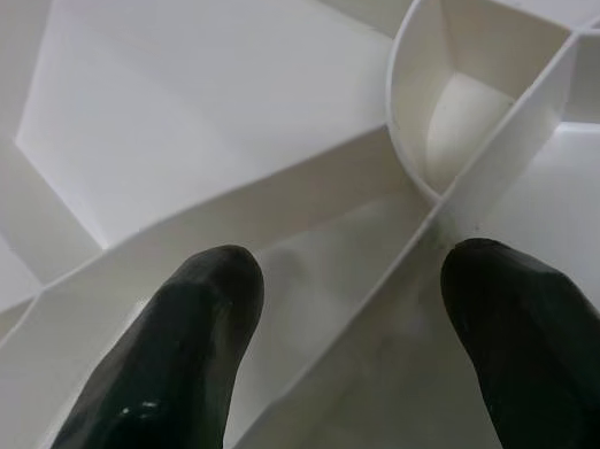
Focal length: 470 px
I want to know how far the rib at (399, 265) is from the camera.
Approximately 10.5 cm.

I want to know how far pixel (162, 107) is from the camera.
Approximately 17.3 cm.

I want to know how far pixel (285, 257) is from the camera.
Approximately 13.2 cm.

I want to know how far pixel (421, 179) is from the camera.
Approximately 11.0 cm.

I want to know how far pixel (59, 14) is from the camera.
Approximately 21.1 cm.

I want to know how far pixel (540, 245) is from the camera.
Approximately 10.9 cm.

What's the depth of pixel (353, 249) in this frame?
Roughly 12.0 cm from the viewpoint.

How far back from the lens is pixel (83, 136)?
18.9 cm, roughly.

